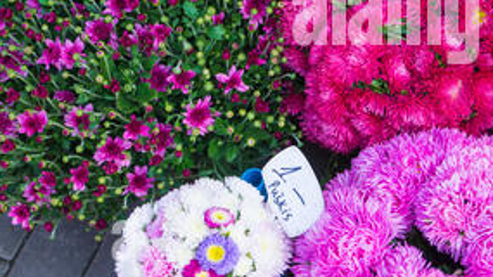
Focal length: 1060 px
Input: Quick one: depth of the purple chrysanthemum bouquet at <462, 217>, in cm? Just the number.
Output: 88.6
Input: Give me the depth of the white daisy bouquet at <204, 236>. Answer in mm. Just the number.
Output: 898
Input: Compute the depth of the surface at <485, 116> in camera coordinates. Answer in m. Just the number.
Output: 1.044
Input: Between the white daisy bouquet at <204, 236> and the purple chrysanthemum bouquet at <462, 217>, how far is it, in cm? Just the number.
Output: 21.8
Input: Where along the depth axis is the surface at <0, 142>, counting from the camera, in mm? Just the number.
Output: 1012
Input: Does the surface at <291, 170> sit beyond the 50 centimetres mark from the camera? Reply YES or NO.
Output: YES
